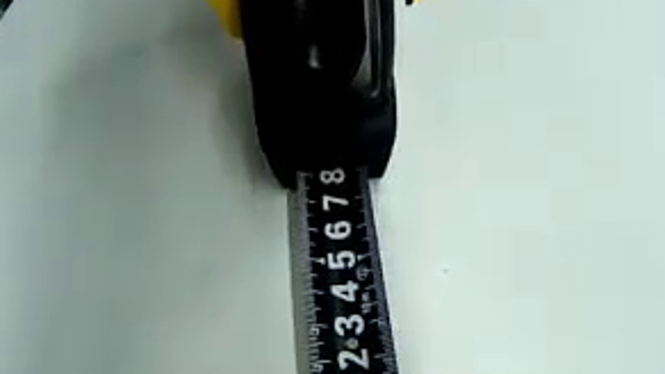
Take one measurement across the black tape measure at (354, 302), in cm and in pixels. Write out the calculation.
Actual size ≈ 2.3 cm
Edges: (304, 311), (385, 298)
Size in pixels = sqrt((385 - 304)^2 + (311 - 298)^2) = 82 px
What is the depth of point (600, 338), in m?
0.131
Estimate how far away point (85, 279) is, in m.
0.147
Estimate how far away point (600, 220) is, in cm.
15.6
